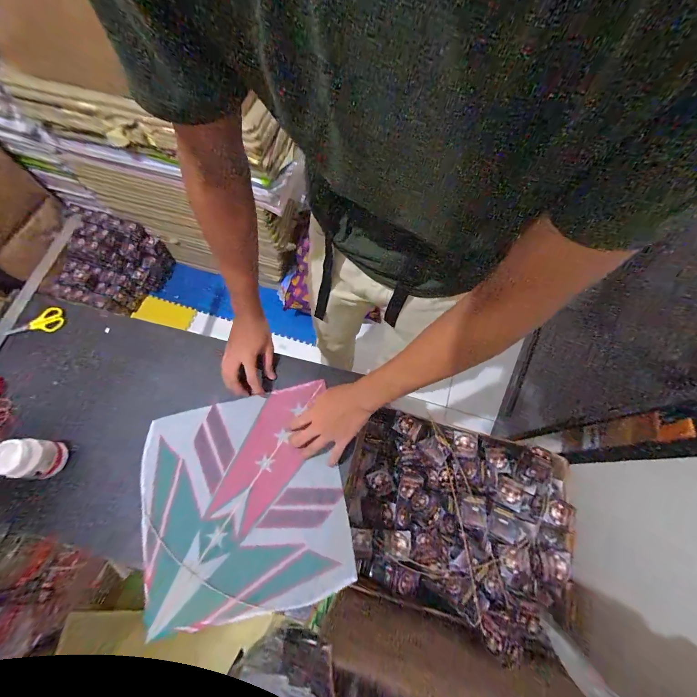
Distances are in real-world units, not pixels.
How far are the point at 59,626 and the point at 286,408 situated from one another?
95.3 cm

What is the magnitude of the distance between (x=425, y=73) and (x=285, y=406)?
0.509 metres

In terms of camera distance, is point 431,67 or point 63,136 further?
point 63,136

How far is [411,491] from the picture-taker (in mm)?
807

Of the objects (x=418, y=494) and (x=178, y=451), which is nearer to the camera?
(x=178, y=451)

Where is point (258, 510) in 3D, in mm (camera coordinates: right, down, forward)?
(-152, 273, 529)

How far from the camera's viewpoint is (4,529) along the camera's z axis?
0.694m

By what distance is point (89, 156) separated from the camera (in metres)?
1.135

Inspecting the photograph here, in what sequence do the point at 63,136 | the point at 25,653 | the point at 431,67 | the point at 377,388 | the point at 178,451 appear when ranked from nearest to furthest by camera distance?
the point at 431,67 → the point at 377,388 → the point at 178,451 → the point at 25,653 → the point at 63,136

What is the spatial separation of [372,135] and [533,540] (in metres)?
0.926

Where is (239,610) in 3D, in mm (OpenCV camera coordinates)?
(-167, 400, 482)

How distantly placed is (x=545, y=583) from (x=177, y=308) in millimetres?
1716

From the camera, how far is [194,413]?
0.591 m

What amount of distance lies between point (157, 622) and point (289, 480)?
10.45 inches

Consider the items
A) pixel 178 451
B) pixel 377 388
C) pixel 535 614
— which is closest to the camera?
pixel 377 388

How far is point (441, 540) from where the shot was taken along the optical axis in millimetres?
763

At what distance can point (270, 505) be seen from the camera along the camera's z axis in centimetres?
53.1

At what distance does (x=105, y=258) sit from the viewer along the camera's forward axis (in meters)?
1.366

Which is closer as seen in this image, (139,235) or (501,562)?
(501,562)

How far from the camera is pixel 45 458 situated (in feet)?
1.684

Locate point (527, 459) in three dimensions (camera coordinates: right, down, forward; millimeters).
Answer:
(479, 296, 842)

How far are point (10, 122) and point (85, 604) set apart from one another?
1504mm

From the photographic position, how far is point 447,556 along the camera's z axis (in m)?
0.747
